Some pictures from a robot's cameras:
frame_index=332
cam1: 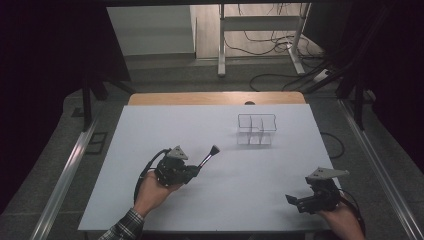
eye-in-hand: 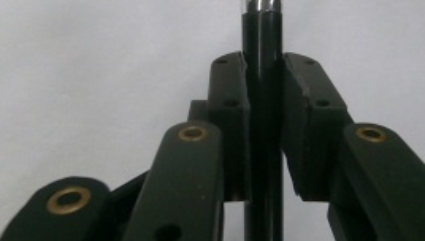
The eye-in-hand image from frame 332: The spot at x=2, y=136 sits 16 cm from the camera.
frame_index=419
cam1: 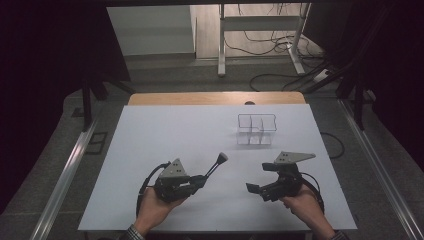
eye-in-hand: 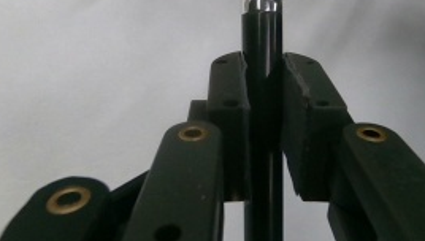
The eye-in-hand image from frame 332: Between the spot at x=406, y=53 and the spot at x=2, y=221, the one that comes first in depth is the spot at x=2, y=221.
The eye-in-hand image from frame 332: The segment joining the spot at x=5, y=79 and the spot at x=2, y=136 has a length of 3 cm.
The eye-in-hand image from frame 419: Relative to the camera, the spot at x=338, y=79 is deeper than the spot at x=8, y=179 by 6 cm.
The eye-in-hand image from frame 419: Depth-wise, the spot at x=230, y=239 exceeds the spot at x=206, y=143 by 10 cm.
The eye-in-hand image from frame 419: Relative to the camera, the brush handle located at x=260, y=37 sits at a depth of 10 cm.
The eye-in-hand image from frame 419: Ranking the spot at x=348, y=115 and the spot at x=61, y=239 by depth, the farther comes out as the spot at x=348, y=115.
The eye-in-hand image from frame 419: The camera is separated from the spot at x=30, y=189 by 19 cm.
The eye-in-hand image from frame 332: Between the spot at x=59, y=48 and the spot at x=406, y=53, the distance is 19 cm.
